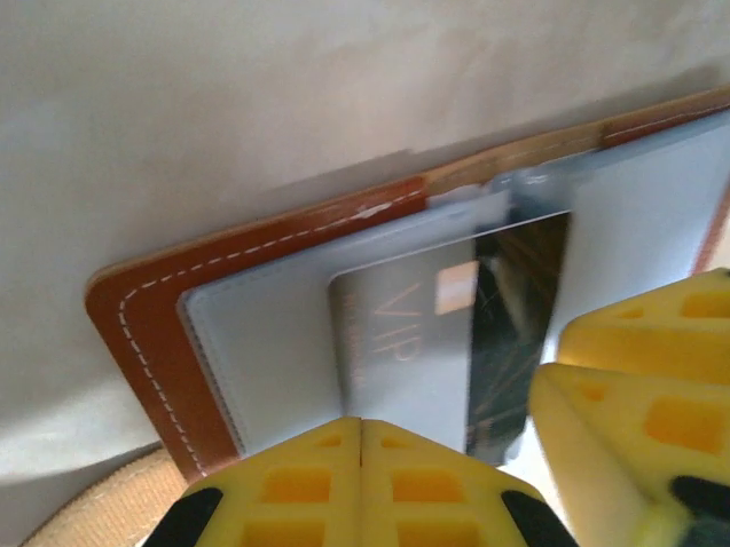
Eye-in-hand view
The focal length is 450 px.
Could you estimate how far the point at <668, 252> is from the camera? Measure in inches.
4.9
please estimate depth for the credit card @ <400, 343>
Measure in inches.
3.7
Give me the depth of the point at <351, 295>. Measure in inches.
3.3
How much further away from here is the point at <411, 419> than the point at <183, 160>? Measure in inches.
1.7
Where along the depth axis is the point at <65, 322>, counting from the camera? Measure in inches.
2.7
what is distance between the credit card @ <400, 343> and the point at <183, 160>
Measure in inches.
2.1
